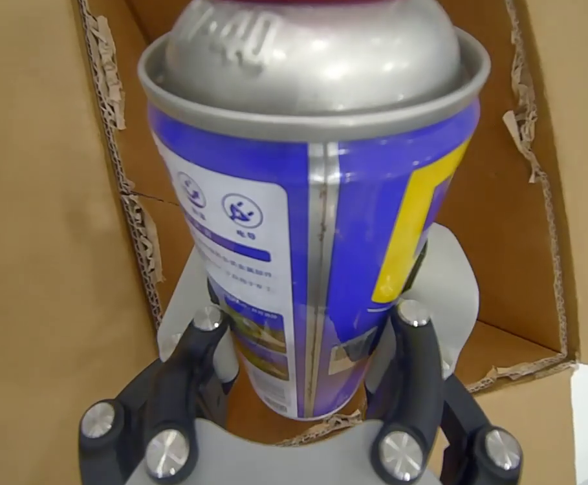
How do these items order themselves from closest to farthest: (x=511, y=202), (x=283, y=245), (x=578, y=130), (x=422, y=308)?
1. (x=283, y=245)
2. (x=422, y=308)
3. (x=578, y=130)
4. (x=511, y=202)

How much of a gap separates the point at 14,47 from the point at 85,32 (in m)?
0.030

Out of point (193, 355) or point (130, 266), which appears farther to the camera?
point (130, 266)

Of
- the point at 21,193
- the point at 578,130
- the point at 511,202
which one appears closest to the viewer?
the point at 21,193

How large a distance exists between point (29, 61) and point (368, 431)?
0.616ft

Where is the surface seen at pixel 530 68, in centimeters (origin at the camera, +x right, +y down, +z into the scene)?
(13.5, -10.0, 16.6)

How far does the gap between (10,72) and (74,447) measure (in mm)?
171

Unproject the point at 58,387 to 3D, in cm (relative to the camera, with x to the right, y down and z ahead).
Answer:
(-10.7, 6.6, 13.5)

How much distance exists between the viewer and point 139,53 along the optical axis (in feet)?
0.691

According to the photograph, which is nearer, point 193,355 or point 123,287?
point 193,355

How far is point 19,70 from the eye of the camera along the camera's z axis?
0.414 ft

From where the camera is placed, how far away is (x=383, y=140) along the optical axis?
0.160 feet

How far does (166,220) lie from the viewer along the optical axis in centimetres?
18.4

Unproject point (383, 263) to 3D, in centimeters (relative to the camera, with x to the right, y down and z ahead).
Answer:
(1.9, 0.5, 6.8)

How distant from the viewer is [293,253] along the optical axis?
6.1 centimetres

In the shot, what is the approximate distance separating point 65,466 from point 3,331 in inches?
2.76

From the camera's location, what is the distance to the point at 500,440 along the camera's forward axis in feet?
0.219

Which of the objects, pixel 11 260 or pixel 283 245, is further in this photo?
pixel 11 260

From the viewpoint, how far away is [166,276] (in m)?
0.157

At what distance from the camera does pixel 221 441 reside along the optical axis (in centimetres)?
6.2

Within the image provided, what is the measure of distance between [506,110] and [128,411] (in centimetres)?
23.8

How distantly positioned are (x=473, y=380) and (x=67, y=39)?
10.87 inches

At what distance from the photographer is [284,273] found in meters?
0.066
